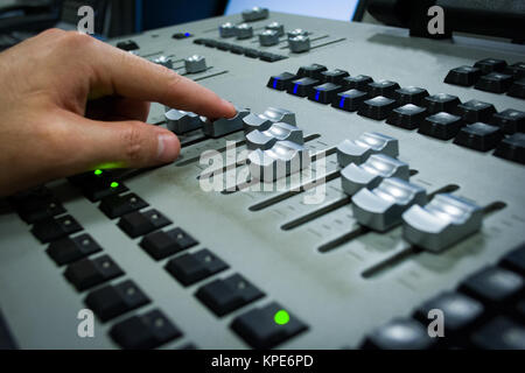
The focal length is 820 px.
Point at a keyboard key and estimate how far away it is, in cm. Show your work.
Location: (266, 326)
Opposite edges: (231, 326), (307, 326)
Apparent span = 307 - 231 = 76 px
Real span ≈ 2.1 cm
Distance = focal length · real span / apparent span = 820 · 2.1 / 76 = 22.7 cm
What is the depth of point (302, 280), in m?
0.246
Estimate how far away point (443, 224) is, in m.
0.249
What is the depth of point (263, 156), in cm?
29.8
